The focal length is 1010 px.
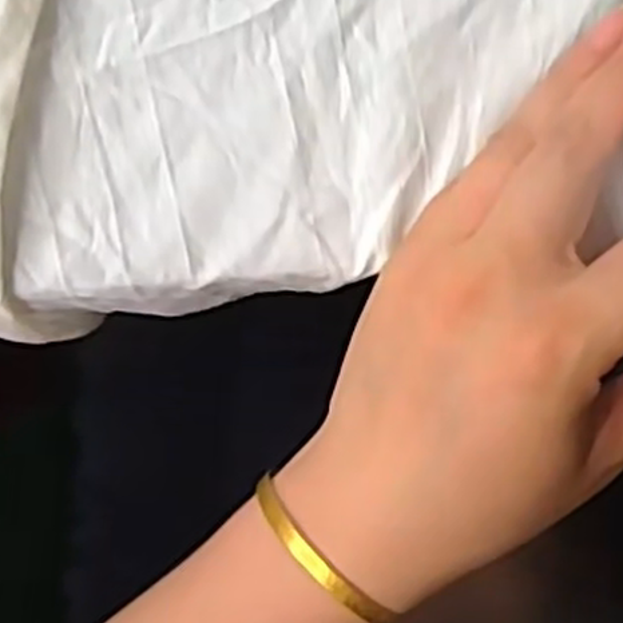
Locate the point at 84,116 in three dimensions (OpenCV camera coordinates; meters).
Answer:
(-0.065, -0.056, 0.293)

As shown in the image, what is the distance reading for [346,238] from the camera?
0.30 metres

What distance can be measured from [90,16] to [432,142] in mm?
104

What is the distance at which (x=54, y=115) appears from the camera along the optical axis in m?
0.29

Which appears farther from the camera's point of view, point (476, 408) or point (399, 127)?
point (399, 127)

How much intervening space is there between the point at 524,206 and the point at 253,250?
0.279ft

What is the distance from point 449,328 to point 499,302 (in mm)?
14

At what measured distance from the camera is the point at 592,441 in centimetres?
26.0

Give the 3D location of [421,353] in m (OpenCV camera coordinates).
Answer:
(0.028, 0.011, 0.255)

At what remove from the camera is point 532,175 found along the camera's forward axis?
0.816 feet

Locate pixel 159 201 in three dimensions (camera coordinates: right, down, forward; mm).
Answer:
(-44, -32, 294)

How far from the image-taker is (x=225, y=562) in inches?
11.55

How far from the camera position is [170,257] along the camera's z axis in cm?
29.5

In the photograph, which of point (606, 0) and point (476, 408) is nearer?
point (476, 408)

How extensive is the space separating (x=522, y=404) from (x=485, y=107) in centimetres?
9.7

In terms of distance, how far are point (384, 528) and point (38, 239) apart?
13.1 centimetres

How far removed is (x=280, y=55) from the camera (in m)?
0.29

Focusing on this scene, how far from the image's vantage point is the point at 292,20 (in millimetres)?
289

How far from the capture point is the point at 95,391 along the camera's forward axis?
19.52 inches

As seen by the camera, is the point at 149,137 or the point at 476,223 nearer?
the point at 476,223
